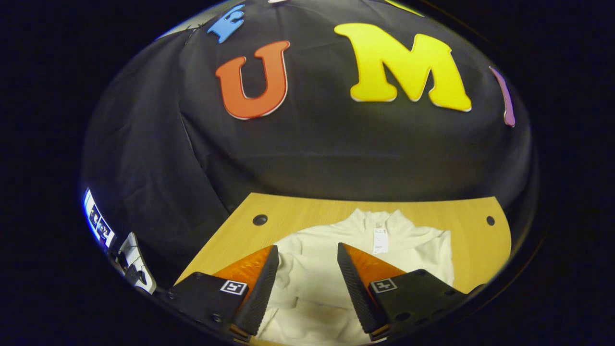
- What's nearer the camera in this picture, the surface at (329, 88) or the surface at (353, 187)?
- The surface at (329, 88).
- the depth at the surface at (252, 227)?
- ~18 inches.
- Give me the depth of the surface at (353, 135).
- ~15 inches.
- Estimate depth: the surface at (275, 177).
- ~22 inches.
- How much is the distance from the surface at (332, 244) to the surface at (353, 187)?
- ~9 inches.
